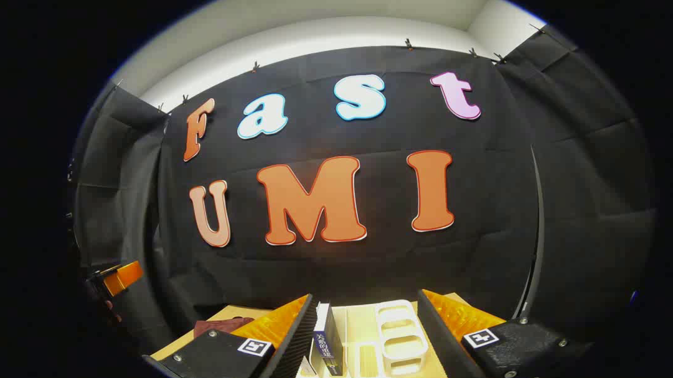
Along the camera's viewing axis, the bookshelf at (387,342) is 0.334 metres out.
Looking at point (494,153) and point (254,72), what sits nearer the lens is point (494,153).
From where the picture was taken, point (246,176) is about 0.709 metres away.
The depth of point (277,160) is 0.694 metres.
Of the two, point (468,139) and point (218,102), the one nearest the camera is point (468,139).
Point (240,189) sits 0.711 metres from the camera.
